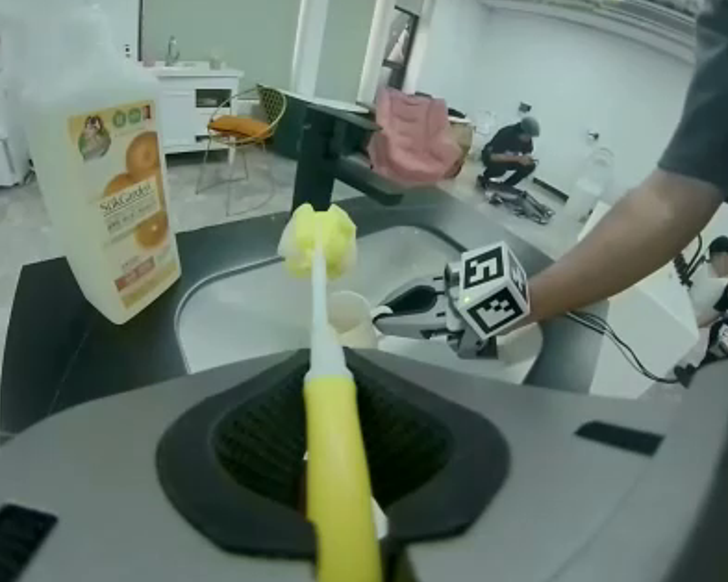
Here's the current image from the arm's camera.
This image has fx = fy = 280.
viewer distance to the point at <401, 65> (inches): 122.3
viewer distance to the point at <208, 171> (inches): 73.2
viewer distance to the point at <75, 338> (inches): 7.5
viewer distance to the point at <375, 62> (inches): 103.3
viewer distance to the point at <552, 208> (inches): 129.2
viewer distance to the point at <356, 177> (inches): 12.0
